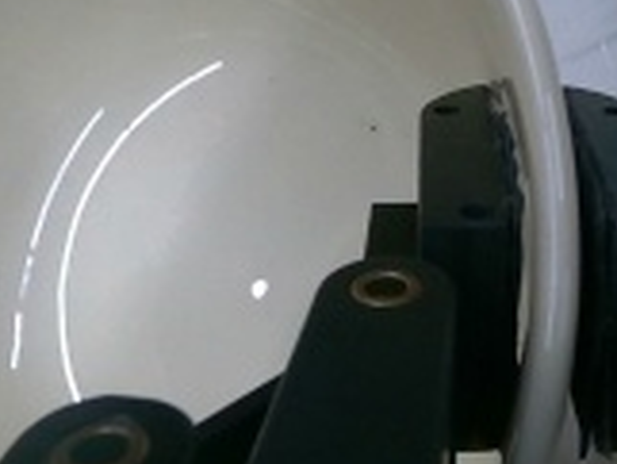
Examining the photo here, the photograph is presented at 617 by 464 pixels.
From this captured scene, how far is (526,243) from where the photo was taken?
8.4cm

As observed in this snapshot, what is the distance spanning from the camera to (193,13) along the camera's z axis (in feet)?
0.556

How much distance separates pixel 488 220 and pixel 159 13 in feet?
0.358

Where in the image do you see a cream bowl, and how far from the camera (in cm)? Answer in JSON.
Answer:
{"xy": [40, 124], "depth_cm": 18.1}

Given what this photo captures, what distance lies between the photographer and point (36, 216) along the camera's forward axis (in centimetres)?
18.4

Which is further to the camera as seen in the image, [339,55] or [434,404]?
[339,55]

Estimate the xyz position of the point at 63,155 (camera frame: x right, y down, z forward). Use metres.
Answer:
(-0.049, -0.016, 0.183)

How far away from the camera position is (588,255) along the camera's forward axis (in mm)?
84

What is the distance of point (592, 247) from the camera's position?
0.083 metres

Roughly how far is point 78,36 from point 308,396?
0.423 ft

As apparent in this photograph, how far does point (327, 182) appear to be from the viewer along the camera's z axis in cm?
16.1

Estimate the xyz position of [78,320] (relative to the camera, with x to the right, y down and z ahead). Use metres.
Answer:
(-0.045, 0.018, 0.180)

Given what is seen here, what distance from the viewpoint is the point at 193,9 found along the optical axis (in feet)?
0.556

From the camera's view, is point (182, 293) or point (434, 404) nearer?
point (434, 404)

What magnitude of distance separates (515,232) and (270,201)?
0.089 m

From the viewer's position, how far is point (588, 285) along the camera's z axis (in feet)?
0.274

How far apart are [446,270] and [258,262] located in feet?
0.289

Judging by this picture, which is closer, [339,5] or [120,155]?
[339,5]
